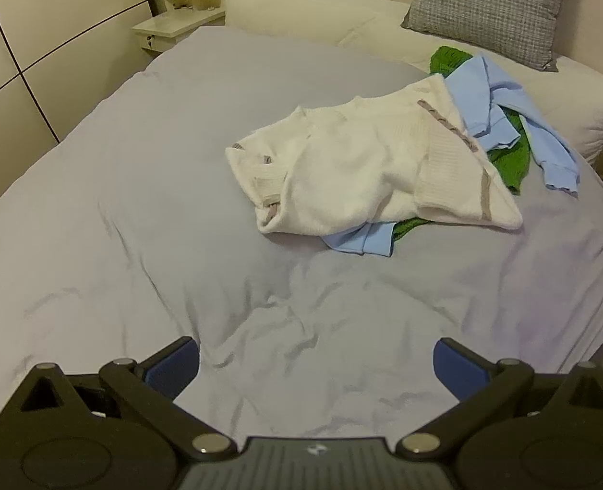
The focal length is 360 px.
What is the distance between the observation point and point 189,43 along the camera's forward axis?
3.955 feet

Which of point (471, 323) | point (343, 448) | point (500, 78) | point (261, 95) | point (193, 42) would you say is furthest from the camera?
point (193, 42)

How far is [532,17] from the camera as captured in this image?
555 millimetres

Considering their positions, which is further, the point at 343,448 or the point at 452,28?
the point at 452,28

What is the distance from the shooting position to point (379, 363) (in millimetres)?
473

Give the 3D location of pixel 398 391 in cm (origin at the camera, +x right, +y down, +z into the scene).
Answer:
(12.9, 19.8, 44.2)

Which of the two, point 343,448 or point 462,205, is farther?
point 462,205

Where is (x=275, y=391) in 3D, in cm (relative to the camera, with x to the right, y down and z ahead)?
(-3.9, 20.6, 47.6)

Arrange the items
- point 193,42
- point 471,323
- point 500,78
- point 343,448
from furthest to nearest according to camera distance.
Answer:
1. point 193,42
2. point 500,78
3. point 471,323
4. point 343,448

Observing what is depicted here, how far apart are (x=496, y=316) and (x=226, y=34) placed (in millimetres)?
1280

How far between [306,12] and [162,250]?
932 millimetres

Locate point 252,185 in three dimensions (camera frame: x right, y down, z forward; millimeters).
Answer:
(-85, -105, 618)

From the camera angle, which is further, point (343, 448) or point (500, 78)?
point (500, 78)

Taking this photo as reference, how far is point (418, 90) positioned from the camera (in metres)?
0.655

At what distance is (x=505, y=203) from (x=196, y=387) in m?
0.561

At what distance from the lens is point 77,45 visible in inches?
50.98

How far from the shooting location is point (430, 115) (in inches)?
23.26

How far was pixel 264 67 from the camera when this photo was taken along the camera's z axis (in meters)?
0.932

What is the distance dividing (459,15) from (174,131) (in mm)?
753

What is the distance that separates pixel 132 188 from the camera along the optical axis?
2.459 feet

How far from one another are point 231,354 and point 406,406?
265 millimetres

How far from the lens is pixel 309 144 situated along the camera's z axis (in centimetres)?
63.8

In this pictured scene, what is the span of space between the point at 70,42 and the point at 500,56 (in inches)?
70.18
